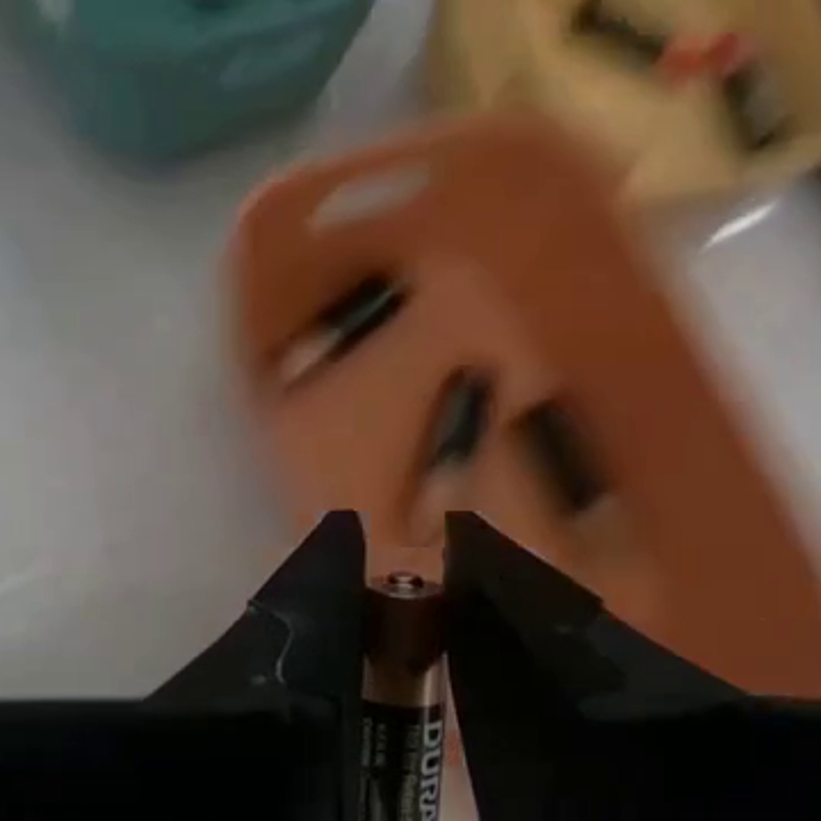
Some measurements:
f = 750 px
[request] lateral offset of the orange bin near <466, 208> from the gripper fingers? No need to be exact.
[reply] right 3 centimetres
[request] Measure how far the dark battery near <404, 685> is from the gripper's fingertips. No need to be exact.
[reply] 2 centimetres
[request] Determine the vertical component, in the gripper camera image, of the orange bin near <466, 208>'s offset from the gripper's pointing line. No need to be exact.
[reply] up 4 centimetres
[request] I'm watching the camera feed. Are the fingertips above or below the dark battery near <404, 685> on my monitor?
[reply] above
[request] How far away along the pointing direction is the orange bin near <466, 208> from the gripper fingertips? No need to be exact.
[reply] 11 centimetres
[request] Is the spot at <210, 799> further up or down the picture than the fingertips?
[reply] down
